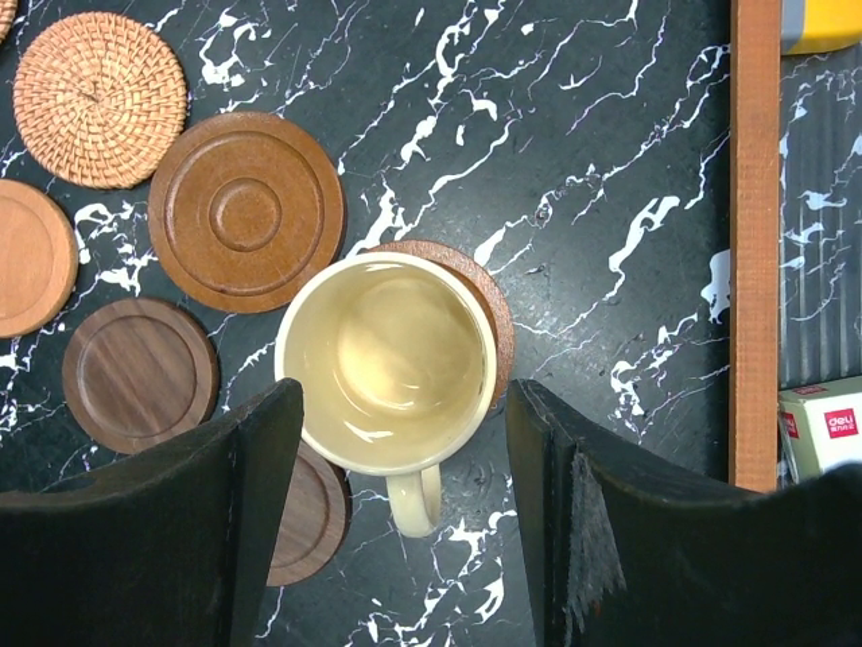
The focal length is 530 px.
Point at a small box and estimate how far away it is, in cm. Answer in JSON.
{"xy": [818, 414], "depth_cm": 24.5}
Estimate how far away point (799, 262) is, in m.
0.281
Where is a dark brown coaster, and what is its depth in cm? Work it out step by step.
Position in the image: (247, 202)
Opposite edges: (171, 278), (316, 143)
Size in pixels = √((316 - 171)² + (278 - 143)²) = 198 px
Real size ≈ 10.8 cm
Depth = focal length · real size / size in pixels = 530 · 10.8 / 198 = 28.9 cm
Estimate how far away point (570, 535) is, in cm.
8.9
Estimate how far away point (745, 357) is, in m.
0.262
